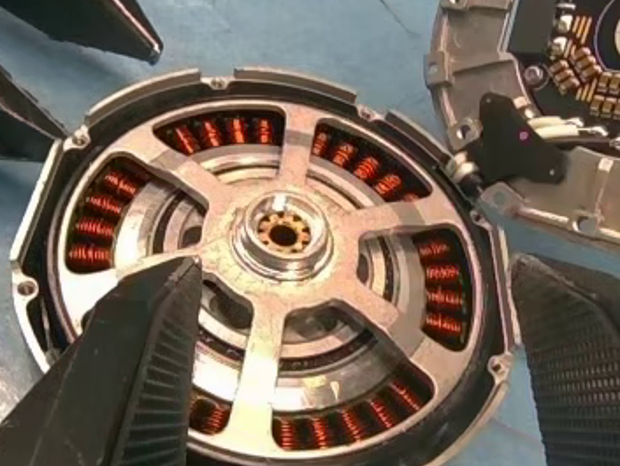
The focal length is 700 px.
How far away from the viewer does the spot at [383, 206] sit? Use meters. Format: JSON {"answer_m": 0.145}
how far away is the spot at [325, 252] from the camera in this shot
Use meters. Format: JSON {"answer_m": 0.134}
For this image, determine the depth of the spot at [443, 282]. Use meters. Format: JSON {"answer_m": 0.141}
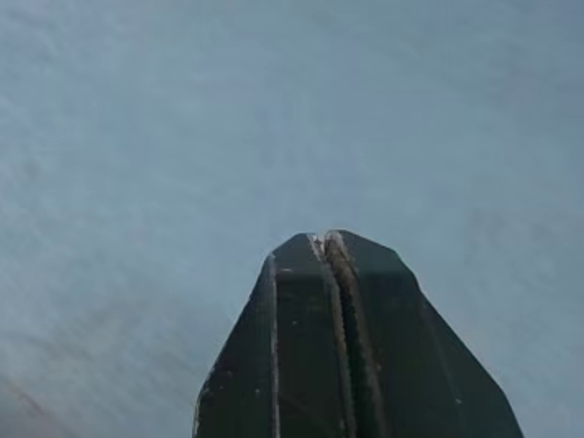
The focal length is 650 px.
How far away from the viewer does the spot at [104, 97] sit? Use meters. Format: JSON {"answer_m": 0.179}
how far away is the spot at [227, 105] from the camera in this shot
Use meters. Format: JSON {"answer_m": 0.189}
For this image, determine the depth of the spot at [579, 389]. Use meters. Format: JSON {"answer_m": 0.168}
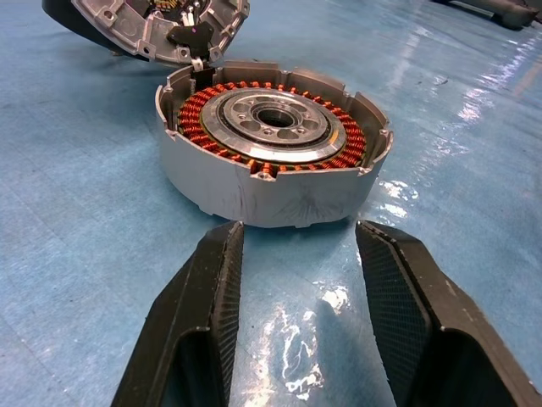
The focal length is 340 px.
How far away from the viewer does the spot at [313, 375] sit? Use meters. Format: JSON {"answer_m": 0.092}
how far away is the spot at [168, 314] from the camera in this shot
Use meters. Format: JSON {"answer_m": 0.068}
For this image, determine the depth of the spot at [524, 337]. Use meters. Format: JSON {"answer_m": 0.115}
